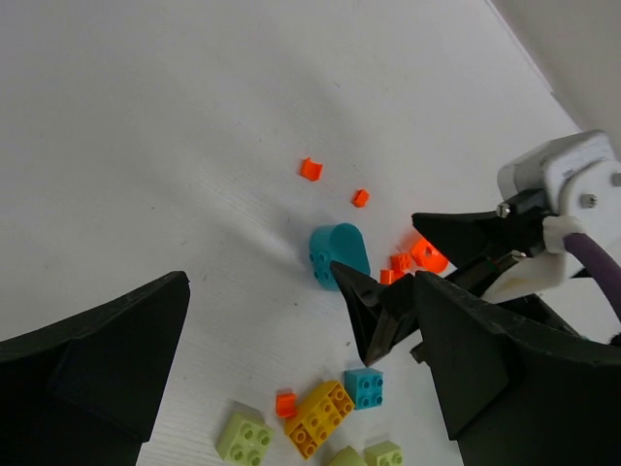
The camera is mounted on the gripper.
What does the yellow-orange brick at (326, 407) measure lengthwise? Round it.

6cm

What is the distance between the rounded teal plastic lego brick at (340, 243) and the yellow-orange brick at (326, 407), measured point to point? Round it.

14cm

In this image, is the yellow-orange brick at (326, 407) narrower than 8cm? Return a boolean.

true

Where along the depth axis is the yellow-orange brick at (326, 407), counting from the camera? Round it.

33cm

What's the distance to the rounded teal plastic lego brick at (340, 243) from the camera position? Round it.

33cm

